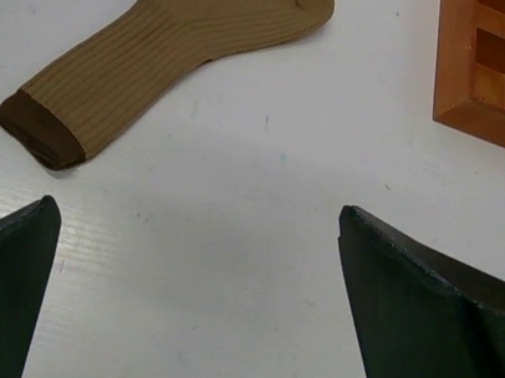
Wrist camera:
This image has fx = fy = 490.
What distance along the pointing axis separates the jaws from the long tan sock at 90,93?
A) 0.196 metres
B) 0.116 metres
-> A
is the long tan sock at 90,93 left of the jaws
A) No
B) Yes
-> B
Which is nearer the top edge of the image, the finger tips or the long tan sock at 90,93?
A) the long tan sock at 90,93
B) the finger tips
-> A
